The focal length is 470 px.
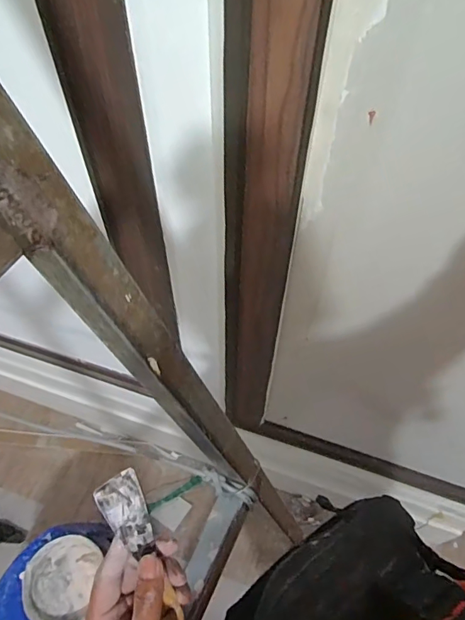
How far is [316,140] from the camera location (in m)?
0.52

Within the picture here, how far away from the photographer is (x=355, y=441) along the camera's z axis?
108.7cm

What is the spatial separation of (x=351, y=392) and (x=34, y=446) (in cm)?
114.6

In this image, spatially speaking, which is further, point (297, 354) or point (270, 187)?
point (297, 354)

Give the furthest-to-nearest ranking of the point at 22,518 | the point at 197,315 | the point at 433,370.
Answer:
the point at 22,518 → the point at 197,315 → the point at 433,370

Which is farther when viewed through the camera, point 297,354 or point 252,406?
point 252,406

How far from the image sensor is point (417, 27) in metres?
0.41

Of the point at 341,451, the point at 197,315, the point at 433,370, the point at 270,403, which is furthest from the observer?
the point at 341,451

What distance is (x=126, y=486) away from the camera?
371mm

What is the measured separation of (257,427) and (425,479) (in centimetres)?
43.4

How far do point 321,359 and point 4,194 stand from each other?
731mm

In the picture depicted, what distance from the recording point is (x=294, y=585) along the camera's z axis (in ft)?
1.23

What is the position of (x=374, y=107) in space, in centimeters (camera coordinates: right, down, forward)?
(13.9, -19.7, 47.1)

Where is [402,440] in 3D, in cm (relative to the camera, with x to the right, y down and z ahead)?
(37.2, 28.6, 100.4)

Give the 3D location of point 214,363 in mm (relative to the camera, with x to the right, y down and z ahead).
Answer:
(-38, 116, 996)

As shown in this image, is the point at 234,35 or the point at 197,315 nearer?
the point at 234,35

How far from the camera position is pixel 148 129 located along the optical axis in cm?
58.4

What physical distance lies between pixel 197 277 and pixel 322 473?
3.155 feet

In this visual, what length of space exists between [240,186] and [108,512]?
41.1cm

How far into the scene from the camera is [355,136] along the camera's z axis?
0.50 meters

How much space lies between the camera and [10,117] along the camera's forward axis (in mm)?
188

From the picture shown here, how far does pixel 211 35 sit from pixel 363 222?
0.27m

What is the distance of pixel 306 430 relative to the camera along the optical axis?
110.9 centimetres
